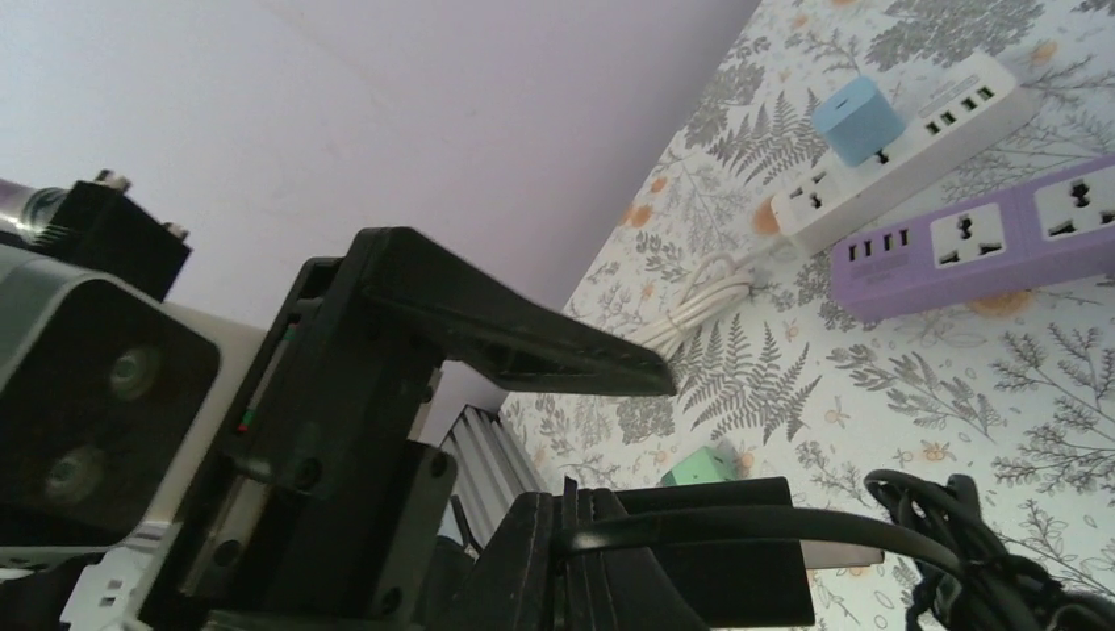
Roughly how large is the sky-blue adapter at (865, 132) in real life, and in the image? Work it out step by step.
Physical size ≈ 5.5 cm
Opposite edges: (835, 94), (884, 155)
Size in pixels = √((884 - 835)² + (155 - 94)²) = 78 px
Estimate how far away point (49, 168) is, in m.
0.483
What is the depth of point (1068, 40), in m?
0.349
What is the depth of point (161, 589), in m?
0.122
